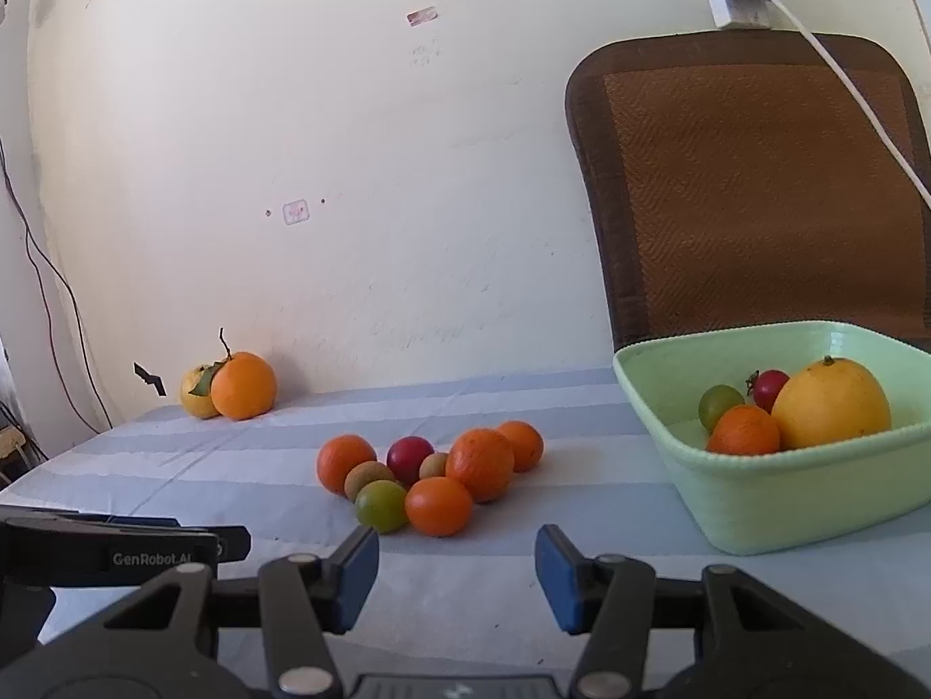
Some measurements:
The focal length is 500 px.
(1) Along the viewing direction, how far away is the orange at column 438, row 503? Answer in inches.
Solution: 9.0 in.
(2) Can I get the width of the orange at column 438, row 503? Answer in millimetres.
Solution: 31 mm.
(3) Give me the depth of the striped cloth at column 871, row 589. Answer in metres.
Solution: 0.129 m.
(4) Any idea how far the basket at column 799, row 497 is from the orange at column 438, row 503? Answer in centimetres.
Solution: 15.3 cm.
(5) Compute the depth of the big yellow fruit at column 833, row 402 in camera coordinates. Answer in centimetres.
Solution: 16.8 cm.
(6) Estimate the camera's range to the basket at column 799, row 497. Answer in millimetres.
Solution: 144 mm.
